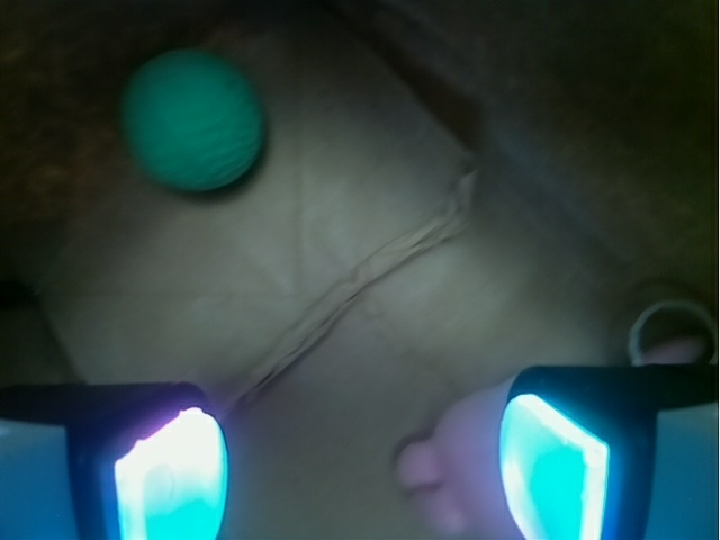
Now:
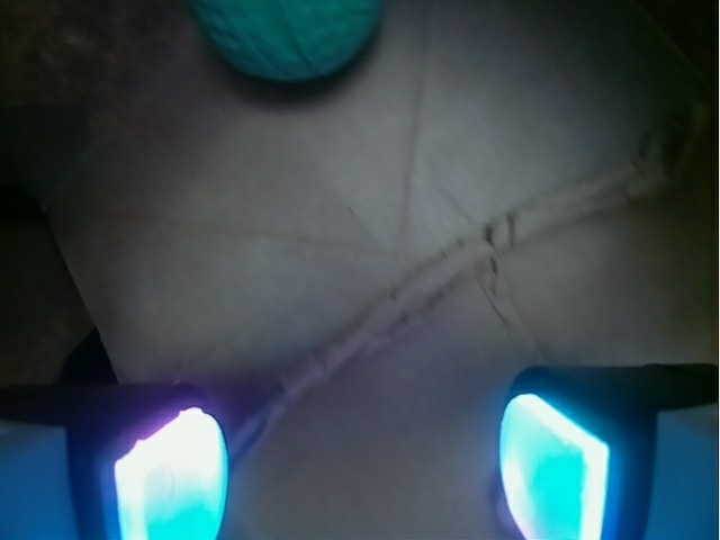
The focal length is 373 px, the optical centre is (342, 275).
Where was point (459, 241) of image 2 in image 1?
[338, 282]
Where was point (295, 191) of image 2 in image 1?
[221, 262]
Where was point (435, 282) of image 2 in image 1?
[326, 313]
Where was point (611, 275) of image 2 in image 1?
[449, 291]
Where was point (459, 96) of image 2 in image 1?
[326, 183]
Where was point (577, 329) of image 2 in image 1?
[431, 332]
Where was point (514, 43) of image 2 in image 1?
[360, 142]
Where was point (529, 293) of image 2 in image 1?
[392, 311]
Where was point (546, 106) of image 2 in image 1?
[386, 182]
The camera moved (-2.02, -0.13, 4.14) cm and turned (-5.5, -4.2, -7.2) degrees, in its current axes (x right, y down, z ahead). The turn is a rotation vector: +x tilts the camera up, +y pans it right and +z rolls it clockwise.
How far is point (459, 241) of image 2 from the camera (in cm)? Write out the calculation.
Same point in image 1: (338, 282)
Lens distortion: small
With the camera's turn undone = (338, 282) rotated by (5.5, 4.2, 7.2) degrees = (367, 247)
Parallax in x = 367 - 459 = -92 px
Pixels from centre = 367 - 342 = 25 px
Depth = (focal length · move right - pixels from centre · move ahead) / parallax = (373 · (-2.02) - 25 · 4.14) / (-92) = (-753.46 - 103.5) / (-92) = -856.96 / (-92) = 9.3 cm
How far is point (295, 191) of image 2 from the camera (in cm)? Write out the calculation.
Same point in image 1: (221, 262)
Lens distortion: small
With the camera's turn undone = (221, 262) rotated by (5.5, 4.2, 7.2) degrees = (254, 213)
Parallax in x = 254 - 295 = -41 px
Pixels from centre = 254 - 342 = -88 px
Depth = (focal length · move right - pixels from centre · move ahead) / parallax = (373 · (-2.02) - (-88) · 4.14) / (-41) = (-753.46 - (-364.32)) / (-41) = -389.14 / (-41) = 9.5 cm
